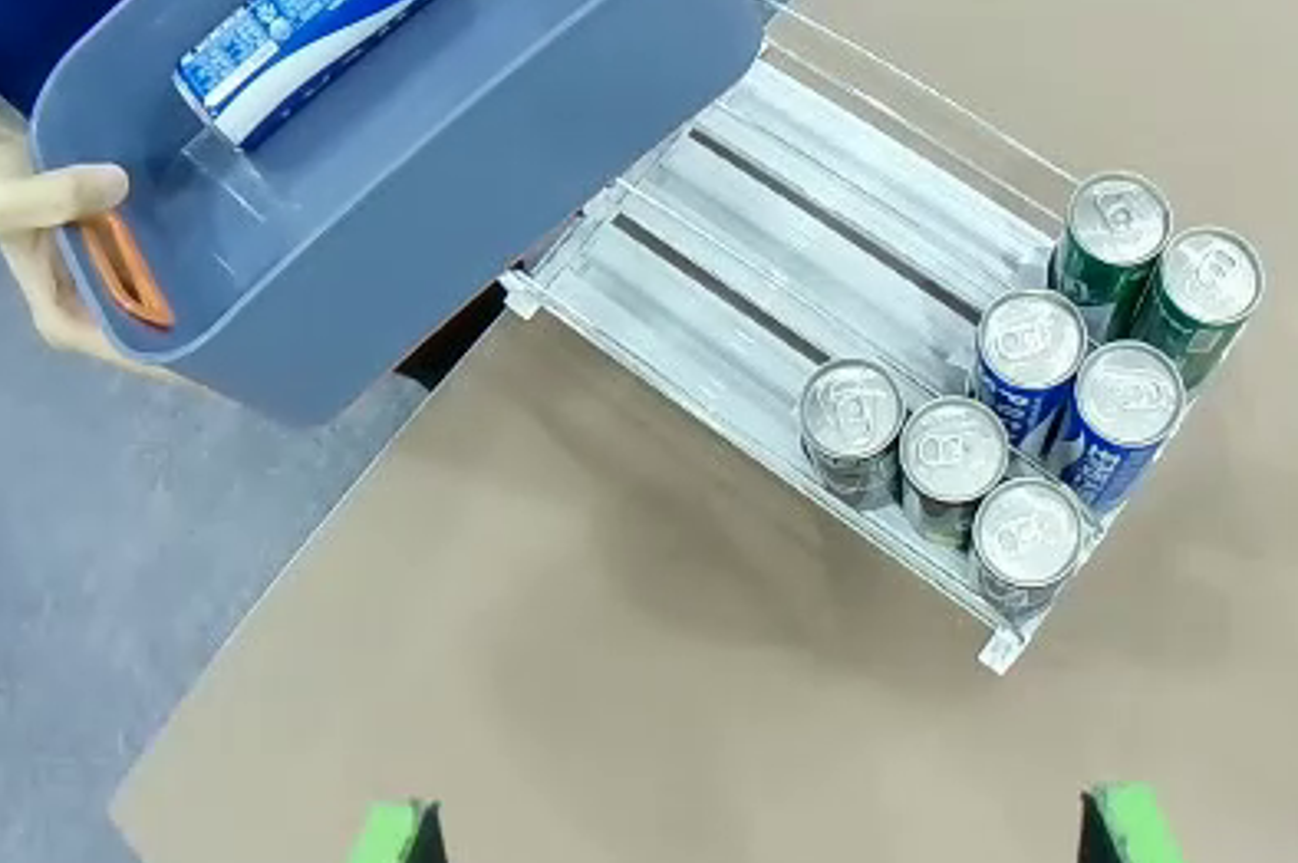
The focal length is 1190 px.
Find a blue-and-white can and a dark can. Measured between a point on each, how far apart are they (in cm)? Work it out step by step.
Blue-and-white can: at (1125, 406), depth ≈ 53.1 cm
Dark can: at (1210, 281), depth ≈ 54.3 cm
Difference in the image plane ≈ 7.9 cm
Depth difference = 54.3 - 53.1 = 1.2 cm
Distance = sqrt(difference in the image plane^2 + depth difference^2) = sqrt(7.9^2 + 1.2^2) = 8.0 cm
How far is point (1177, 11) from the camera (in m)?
0.742
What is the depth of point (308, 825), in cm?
66.2
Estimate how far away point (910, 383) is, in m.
0.690
